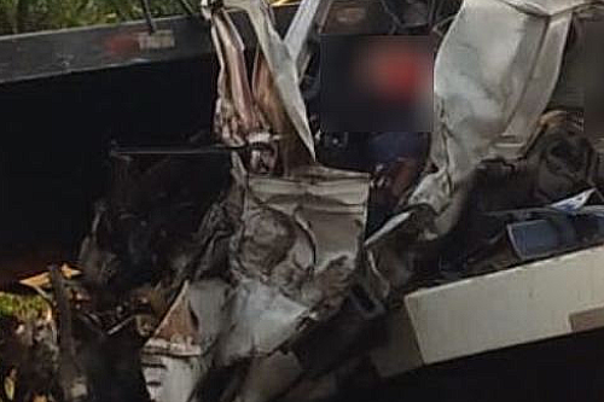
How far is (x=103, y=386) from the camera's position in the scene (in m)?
4.70

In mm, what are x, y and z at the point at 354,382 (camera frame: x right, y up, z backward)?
(145, -498, -4733)

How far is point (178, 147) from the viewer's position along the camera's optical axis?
489cm

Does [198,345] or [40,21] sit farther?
[40,21]

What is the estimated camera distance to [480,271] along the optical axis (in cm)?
440

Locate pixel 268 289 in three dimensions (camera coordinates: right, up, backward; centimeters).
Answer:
(-9, -23, -443)

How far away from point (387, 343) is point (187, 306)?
528mm

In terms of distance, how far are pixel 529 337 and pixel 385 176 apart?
654 mm

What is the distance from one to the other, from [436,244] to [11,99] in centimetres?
141

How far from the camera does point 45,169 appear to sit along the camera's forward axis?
5811mm

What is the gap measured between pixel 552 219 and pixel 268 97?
798 mm

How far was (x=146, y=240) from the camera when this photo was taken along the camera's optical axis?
4846 mm

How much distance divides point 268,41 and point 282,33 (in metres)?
0.32

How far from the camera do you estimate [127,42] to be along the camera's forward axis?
4.71 m

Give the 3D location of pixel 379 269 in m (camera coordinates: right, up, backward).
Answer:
(0.20, -0.18, -4.44)

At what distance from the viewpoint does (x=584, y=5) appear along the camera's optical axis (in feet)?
14.4

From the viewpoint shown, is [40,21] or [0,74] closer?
[0,74]

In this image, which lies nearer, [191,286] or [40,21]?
[191,286]

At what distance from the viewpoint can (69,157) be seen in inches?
229

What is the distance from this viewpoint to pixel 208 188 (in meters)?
4.85

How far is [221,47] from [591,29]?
3.24 ft
